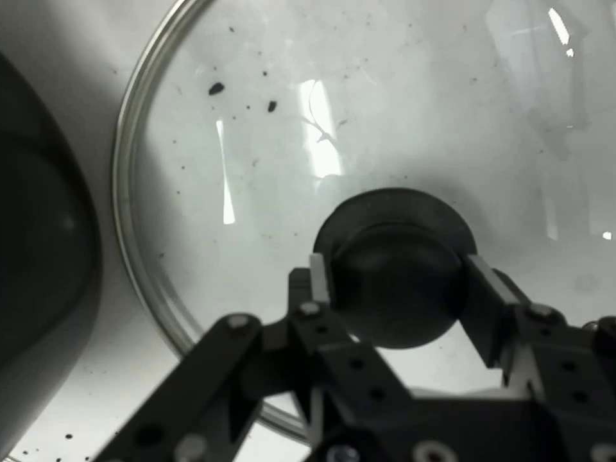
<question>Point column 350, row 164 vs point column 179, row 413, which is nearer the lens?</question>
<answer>I'd say point column 179, row 413.</answer>
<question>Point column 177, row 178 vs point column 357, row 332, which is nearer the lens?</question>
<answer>I'd say point column 357, row 332.</answer>
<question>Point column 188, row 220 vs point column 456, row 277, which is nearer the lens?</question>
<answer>I'd say point column 456, row 277.</answer>
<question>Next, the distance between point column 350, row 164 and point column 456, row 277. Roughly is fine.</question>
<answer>Best guess: 3 inches.</answer>
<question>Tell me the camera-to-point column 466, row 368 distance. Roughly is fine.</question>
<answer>Its depth is about 10 inches.</answer>
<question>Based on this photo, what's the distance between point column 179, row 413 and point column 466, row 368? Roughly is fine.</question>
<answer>Best guess: 8 inches.</answer>
